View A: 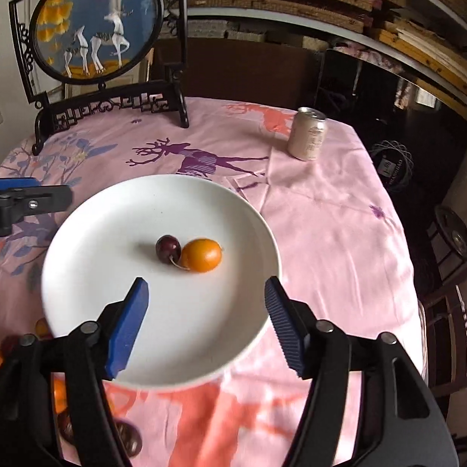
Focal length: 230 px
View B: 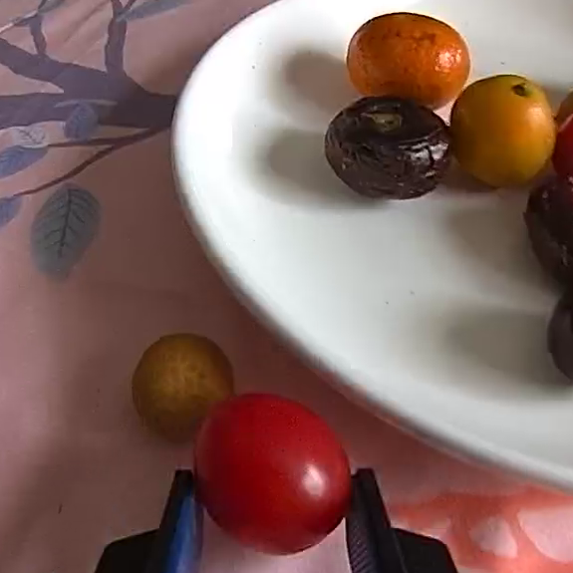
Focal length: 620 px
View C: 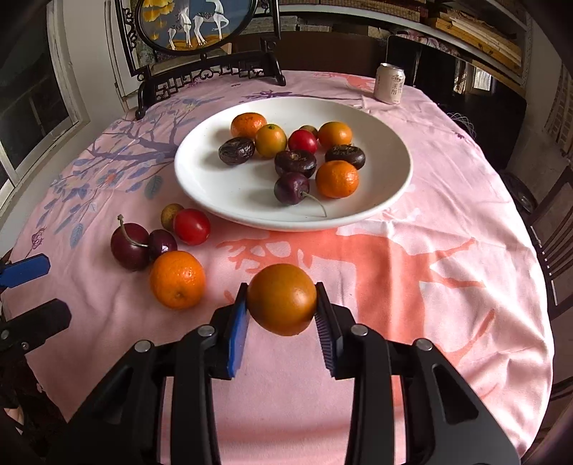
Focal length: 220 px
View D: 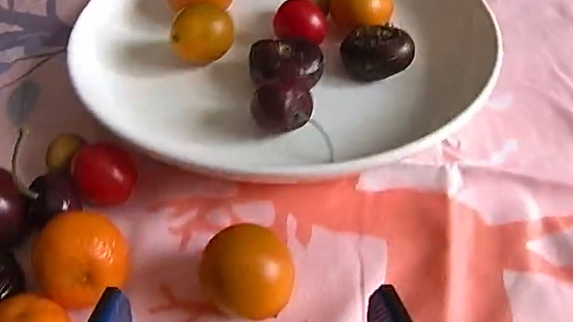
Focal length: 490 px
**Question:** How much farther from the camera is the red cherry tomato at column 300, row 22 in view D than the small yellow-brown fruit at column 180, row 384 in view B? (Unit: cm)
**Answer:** 12.8 centimetres

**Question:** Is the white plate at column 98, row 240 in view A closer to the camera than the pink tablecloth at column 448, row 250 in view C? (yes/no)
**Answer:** no

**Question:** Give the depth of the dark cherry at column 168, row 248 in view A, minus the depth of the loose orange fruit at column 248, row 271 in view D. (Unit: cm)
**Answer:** 6.8 centimetres

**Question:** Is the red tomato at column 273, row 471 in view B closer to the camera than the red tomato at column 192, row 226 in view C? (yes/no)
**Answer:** yes

